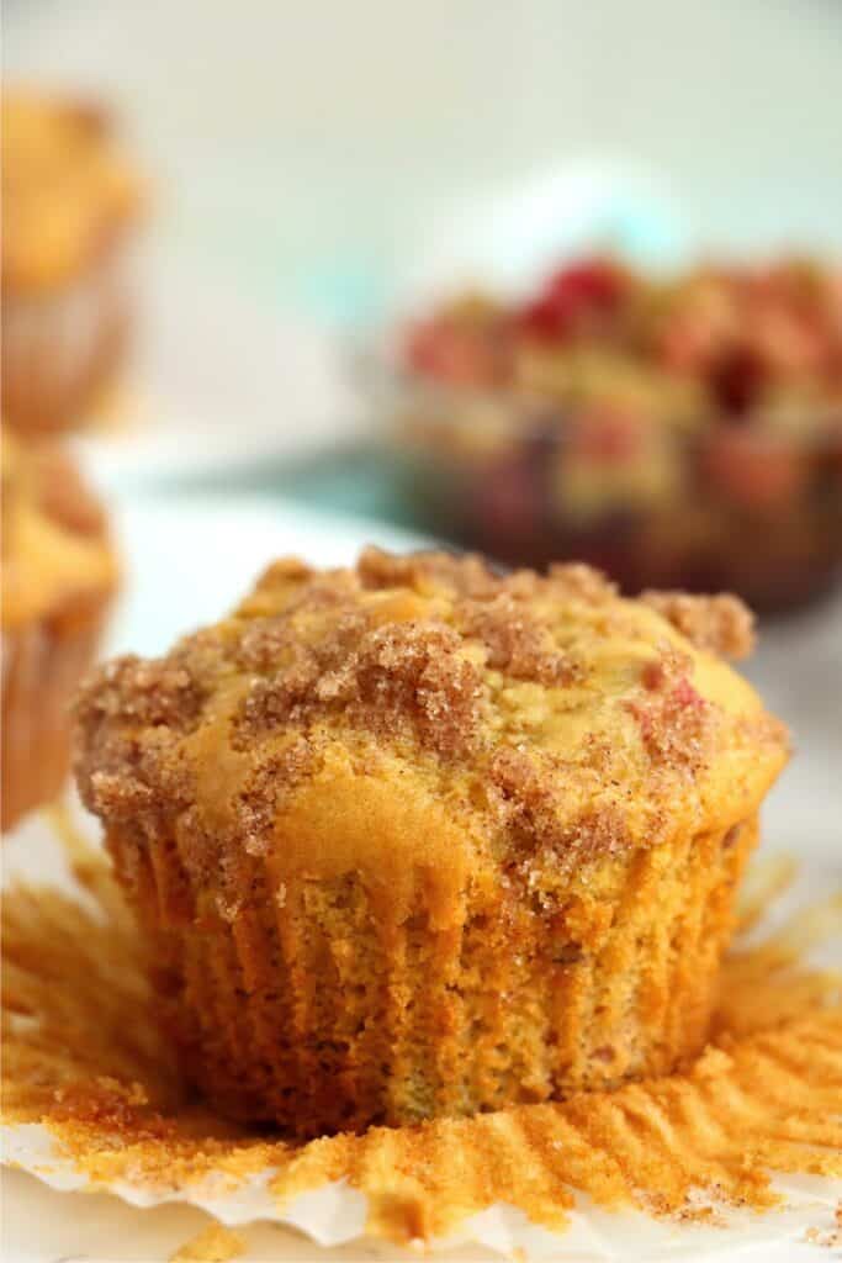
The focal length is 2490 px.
Please tell me how long the muffin top near 430,725 is. -> 7.4 cm
the rhubarb muffin near 434,833, width -> 7.0 cm
Guess how far the muffin base near 437,994 is from the lens. -> 26.2 cm
